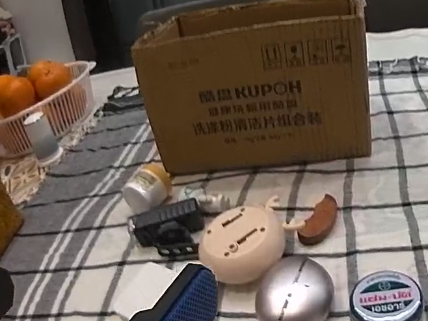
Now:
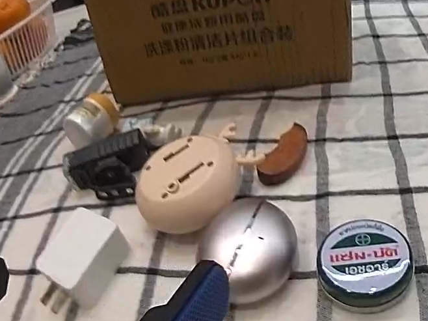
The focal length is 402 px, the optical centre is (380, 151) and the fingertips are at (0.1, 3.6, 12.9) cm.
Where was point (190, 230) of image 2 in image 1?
[246, 281]
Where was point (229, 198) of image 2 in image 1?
[278, 256]
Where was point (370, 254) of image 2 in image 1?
[390, 296]
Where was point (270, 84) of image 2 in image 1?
[302, 159]
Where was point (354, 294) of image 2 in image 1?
out of view
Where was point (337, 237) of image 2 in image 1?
[365, 285]
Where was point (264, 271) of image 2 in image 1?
[308, 311]
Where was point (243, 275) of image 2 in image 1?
[292, 315]
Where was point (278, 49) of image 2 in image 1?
[308, 130]
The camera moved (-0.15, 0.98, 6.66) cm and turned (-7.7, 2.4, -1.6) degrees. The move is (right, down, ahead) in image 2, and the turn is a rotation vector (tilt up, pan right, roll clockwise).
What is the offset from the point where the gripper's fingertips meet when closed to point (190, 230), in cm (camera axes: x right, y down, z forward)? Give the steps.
Same point in image 1: (246, 281)
Lens distortion: too large to triangulate
Estimated depth ≈ 20.7 cm
Right of the camera ≈ -10.8 cm
Down from the camera ≈ 4.5 cm
Offset = (right, down, depth) - fingertips = (-10.8, 4.5, 20.7) - (0.1, 3.6, 12.9) = (-10.9, 0.9, 7.8) cm
Between the fingers? no
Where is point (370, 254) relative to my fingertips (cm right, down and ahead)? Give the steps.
Same point in image 1: (390, 296)
Lens distortion: too large to triangulate
Estimated depth ≈ 19.5 cm
Right of the camera = (x - centre x) · depth / focal length = (370 - 380) · 19.5 / 402 = -0.5 cm
Down from the camera = (y - centre y) · depth / focal length = (254 - 151) · 19.5 / 402 = 5.0 cm
Offset = (right, down, depth) - fingertips = (-0.5, 5.0, 19.5) - (0.1, 3.6, 12.9) = (-0.6, 1.4, 6.6) cm
Between the fingers? no
